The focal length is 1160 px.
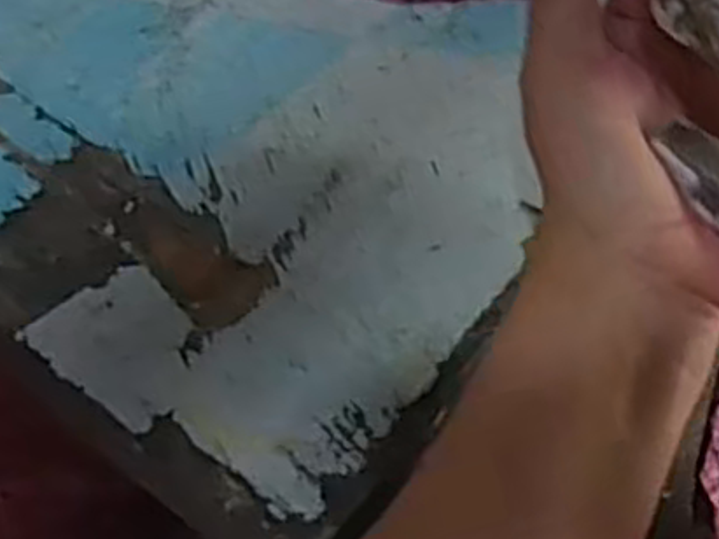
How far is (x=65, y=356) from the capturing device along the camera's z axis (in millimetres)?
359

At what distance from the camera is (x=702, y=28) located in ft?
0.92

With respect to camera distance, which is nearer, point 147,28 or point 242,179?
point 242,179

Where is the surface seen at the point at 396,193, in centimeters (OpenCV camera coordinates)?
(1.3, -2.6, 39.5)

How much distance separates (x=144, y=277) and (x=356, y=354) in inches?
2.91

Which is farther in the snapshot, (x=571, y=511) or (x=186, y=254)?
(x=186, y=254)

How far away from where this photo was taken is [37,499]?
57.1 cm

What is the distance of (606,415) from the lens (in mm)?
298

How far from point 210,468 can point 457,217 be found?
11.6cm

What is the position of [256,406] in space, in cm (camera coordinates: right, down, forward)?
(-3.0, 4.1, 35.0)

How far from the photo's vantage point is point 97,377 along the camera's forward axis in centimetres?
35.5

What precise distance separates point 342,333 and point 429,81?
0.361 feet

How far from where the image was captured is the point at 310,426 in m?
0.35

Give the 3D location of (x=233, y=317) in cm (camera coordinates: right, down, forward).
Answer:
(-3.9, 1.5, 36.8)

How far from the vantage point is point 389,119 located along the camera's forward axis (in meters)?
0.41

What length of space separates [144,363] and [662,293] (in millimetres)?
157

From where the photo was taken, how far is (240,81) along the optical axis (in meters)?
0.43

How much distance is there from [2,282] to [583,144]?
0.19 meters

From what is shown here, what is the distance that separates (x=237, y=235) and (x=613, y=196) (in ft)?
0.44

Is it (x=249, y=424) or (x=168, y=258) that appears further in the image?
(x=168, y=258)

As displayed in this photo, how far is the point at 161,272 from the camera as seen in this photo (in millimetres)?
378

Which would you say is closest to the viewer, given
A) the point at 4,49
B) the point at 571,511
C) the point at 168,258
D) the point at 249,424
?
the point at 571,511

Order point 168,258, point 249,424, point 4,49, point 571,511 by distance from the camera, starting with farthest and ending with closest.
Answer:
point 4,49, point 168,258, point 249,424, point 571,511
